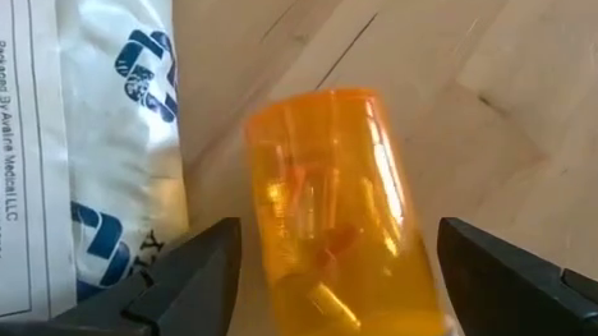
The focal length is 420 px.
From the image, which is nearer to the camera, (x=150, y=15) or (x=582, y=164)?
(x=150, y=15)

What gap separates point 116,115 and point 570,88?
0.143m

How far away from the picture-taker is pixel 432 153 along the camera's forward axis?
5.20 inches

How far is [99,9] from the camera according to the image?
0.091 meters

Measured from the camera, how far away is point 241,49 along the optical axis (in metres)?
0.130

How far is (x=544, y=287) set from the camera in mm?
68

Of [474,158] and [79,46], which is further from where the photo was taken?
[474,158]

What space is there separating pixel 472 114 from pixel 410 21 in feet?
0.121

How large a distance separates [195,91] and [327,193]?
59 mm

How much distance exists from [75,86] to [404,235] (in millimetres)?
78

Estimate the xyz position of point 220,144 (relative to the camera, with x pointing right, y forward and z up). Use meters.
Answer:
(-0.023, 0.126, 0.007)

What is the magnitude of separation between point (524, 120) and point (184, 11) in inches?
4.56

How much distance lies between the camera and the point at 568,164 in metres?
0.137

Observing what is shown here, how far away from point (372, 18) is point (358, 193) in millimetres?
69

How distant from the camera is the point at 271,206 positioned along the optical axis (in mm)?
95

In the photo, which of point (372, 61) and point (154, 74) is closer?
point (154, 74)

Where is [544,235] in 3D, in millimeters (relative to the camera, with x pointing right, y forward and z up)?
(81, 133, -22)

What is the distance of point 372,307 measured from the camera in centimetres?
8.8

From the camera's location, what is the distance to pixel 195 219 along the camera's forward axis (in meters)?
0.123

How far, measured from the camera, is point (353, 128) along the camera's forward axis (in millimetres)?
96

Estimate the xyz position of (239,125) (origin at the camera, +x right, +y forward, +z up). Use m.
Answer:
(-0.018, 0.127, 0.013)
